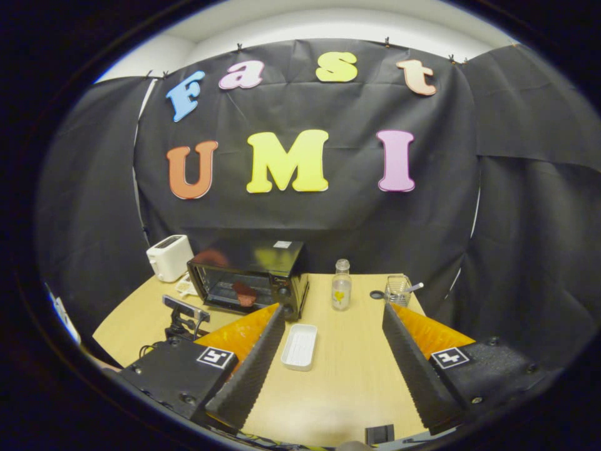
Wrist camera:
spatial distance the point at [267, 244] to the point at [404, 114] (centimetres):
85
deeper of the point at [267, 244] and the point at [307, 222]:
point at [307, 222]
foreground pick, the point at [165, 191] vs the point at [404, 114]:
point at [404, 114]
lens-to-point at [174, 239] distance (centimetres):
85
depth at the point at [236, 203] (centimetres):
90
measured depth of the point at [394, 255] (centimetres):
85
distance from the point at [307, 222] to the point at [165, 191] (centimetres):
84
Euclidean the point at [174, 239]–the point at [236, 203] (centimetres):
38
